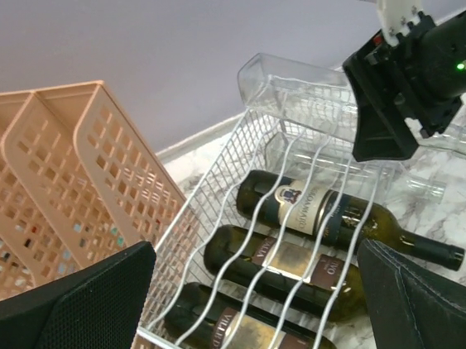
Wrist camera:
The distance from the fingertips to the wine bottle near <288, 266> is 27.4 cm.
